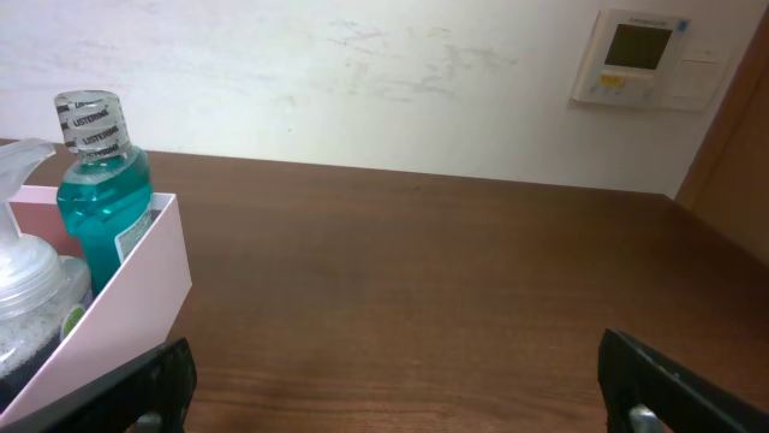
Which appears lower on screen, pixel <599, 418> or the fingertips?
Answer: pixel <599, 418>
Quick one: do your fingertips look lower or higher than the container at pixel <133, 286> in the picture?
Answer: lower
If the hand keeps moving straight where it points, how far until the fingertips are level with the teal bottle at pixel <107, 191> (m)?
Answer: 0.146
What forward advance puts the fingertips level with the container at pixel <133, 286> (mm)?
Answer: 128
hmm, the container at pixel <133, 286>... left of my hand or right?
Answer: left
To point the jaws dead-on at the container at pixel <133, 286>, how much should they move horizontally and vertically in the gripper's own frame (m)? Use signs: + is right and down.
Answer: (-0.155, 0.070)
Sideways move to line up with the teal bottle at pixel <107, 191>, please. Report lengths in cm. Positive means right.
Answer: -16.6
